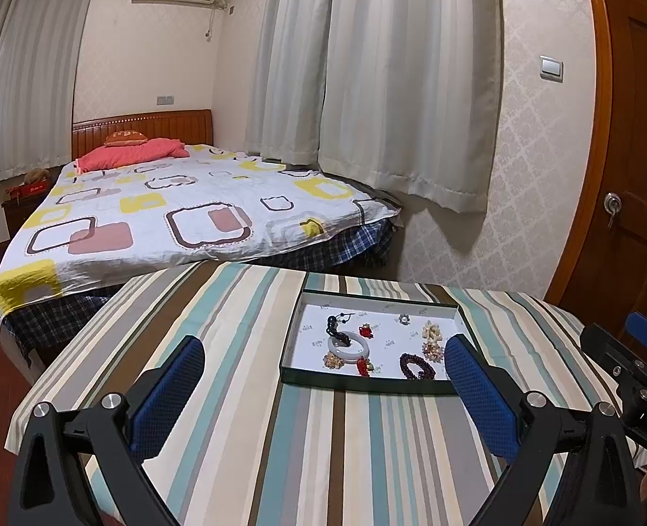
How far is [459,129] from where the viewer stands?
85.0cm

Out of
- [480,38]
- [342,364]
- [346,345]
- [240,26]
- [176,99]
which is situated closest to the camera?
[342,364]

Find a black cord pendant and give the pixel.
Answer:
[332,327]

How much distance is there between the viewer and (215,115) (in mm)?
2447

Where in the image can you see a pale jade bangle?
(349, 344)

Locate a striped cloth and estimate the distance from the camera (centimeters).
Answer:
[277, 449], 29.9 centimeters

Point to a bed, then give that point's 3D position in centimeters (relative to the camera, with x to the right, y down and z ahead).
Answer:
(174, 216), at (-46.0, -14.2, 81.5)

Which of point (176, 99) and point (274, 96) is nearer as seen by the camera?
point (274, 96)

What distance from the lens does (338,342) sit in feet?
1.608

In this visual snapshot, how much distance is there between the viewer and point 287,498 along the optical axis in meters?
0.241

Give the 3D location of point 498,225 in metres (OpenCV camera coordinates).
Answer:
(0.651, -0.138, 0.941)

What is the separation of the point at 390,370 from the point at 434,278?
0.865 meters

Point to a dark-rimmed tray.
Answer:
[362, 385]

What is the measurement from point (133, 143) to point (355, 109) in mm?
1717

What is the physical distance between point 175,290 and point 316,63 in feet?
4.250

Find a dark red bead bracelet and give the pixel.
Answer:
(415, 366)

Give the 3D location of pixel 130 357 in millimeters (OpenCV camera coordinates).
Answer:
(-313, 156, 382)

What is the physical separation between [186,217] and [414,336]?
722 millimetres

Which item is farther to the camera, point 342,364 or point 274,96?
point 274,96

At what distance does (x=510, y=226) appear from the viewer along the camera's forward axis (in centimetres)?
90.8

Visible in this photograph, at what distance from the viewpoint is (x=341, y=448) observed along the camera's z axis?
1.014ft

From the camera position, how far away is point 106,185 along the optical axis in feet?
3.711

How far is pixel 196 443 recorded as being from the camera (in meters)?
0.285
